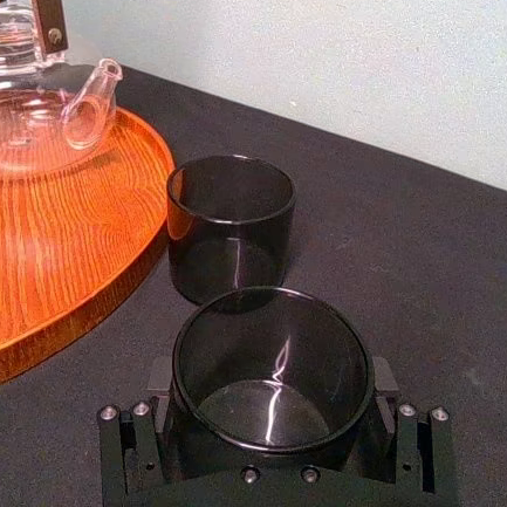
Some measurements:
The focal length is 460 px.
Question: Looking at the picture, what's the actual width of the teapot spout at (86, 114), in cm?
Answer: 2.6 cm

